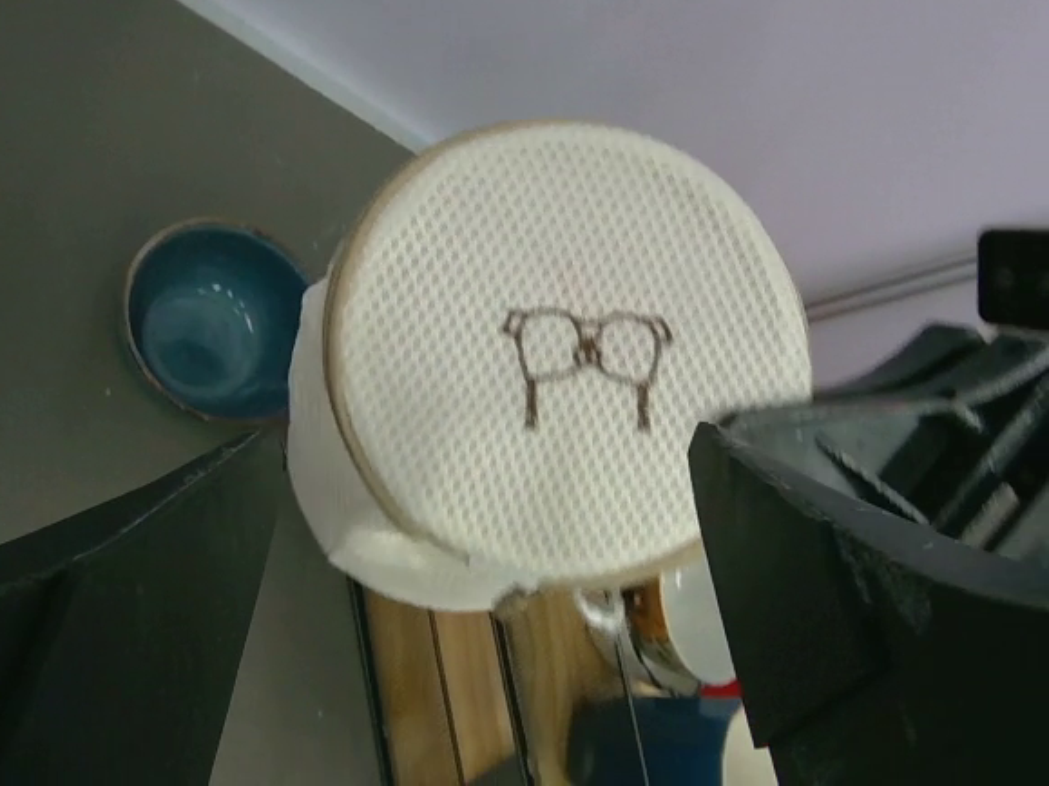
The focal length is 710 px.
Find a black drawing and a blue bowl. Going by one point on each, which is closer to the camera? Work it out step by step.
Black drawing: at (569, 361), depth ≈ 22.7 cm
Blue bowl: at (218, 321), depth ≈ 51.8 cm
Compare the depths: 22.7 < 51.8
Closer: black drawing
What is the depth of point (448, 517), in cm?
22.0
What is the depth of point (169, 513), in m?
0.098
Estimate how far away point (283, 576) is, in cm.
51.1
